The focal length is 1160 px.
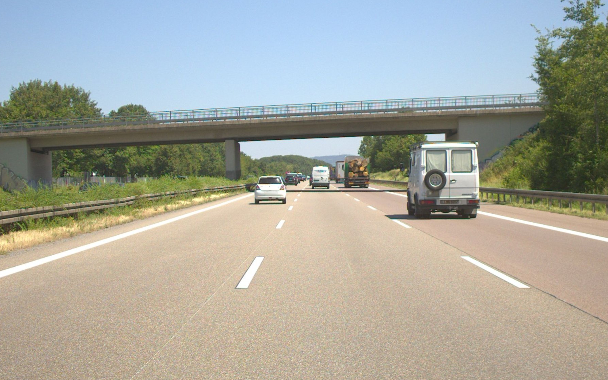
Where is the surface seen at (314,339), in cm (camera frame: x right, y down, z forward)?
(10, 137, 1076)

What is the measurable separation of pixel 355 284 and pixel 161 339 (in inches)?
220

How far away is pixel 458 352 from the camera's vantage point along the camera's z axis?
9947mm

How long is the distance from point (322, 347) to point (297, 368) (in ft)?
3.82

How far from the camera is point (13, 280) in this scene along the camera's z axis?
17.1m

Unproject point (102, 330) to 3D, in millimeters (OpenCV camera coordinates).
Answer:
(-1973, 1373, 11409)

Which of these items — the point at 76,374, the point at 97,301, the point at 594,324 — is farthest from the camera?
the point at 97,301

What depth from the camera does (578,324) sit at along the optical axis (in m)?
11.7

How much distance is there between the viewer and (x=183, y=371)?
9.03 m

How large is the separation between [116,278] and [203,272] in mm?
1397

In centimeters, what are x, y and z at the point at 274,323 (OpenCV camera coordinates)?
(-30, 136, 1196)

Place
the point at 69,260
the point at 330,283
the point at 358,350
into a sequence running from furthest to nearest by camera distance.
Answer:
the point at 69,260
the point at 330,283
the point at 358,350

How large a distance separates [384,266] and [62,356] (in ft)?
32.5

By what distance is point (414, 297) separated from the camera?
47.5 feet

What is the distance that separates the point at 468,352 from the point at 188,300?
5.07m

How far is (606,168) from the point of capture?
2147 inches

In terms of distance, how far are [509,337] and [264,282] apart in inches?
244

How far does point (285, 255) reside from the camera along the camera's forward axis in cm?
2176

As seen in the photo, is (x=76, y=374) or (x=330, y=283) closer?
(x=76, y=374)

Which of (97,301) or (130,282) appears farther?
(130,282)

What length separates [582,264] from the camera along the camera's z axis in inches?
758

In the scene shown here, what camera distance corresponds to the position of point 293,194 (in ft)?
197

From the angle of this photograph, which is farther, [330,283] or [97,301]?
[330,283]
